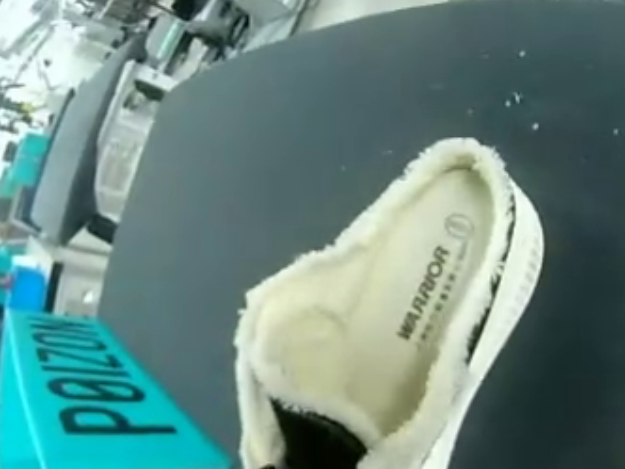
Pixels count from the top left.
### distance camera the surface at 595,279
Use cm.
I'd estimate 15.9 cm.

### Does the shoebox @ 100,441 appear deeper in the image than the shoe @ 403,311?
Yes.

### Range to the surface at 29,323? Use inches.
I'd say 16.3 in.

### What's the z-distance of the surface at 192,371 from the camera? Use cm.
Looks like 34.5 cm.

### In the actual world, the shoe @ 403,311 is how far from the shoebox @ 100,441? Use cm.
Just about 23.4 cm.

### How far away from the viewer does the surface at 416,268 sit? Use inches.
Estimated at 7.7 in.

